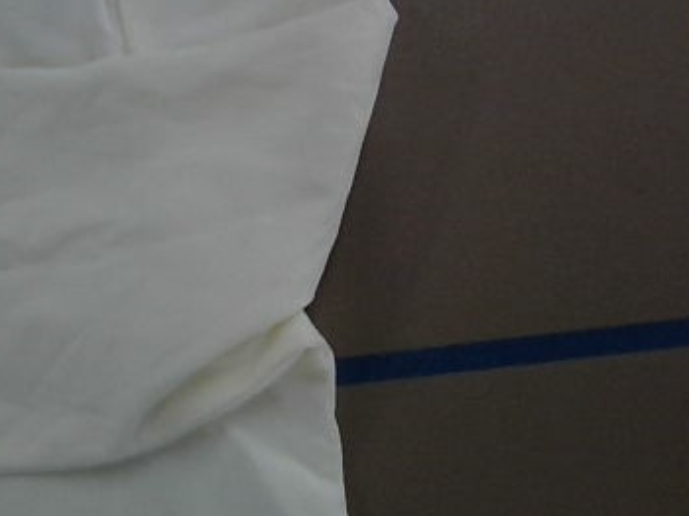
Operator: What's the depth to point (532, 8)? Report lengths in centimetres. Just the number.
Robot: 32.9
Operator: Distance from point (556, 176) to point (262, 467)? Report lengths in centimetres. Just the number.
Robot: 14.5
Operator: Estimate the distance from the camera to point (262, 467). Report lengths in centimetres. Just the number.
Robot: 31.2
Operator: How far does point (546, 469) lie from the point of view of this shot? Report lengths in centimetres. Just the number.
Robot: 32.2
Operator: How far is point (26, 158) from point (193, 286)? Report lengths in centimetres. Just the number.
Robot: 7.5
Operator: How far apart, point to point, are point (546, 469) and point (532, 8)? Report lengths in centimetres. Just the number.
Robot: 16.6
